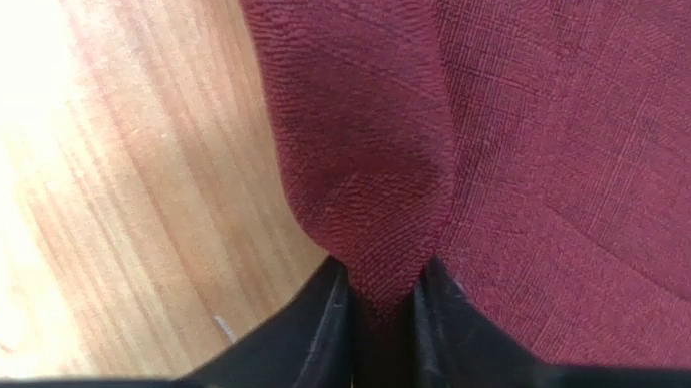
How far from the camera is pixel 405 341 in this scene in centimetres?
12.4

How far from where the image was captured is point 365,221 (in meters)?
0.133

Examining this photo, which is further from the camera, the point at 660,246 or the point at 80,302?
the point at 660,246

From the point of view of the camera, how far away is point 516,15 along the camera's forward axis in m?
0.156

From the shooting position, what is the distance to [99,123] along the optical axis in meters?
0.134

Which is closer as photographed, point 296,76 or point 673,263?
point 296,76

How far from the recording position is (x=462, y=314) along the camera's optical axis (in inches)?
4.07

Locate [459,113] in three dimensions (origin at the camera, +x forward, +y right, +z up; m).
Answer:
(0.155, 0.028, 0.019)

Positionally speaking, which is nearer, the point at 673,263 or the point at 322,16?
the point at 322,16

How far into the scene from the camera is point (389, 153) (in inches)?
5.44

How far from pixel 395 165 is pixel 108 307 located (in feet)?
0.222

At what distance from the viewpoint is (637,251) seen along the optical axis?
0.177 meters

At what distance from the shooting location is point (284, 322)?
101 millimetres

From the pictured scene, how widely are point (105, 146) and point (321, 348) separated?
0.071 metres

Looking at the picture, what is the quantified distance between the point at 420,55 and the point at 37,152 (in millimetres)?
82

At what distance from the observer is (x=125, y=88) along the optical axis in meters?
0.135

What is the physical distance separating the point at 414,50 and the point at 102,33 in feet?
0.212

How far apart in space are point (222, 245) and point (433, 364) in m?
0.073

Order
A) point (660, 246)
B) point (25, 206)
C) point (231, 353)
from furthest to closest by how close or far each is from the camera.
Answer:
point (660, 246) > point (25, 206) > point (231, 353)

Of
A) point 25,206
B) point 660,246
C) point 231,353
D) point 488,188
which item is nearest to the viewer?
point 231,353

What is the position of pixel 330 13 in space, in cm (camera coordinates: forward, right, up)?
(13.2, -0.3, 3.7)

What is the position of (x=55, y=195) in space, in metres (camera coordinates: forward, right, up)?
(0.133, -0.058, 0.000)

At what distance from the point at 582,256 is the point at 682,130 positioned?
0.155ft
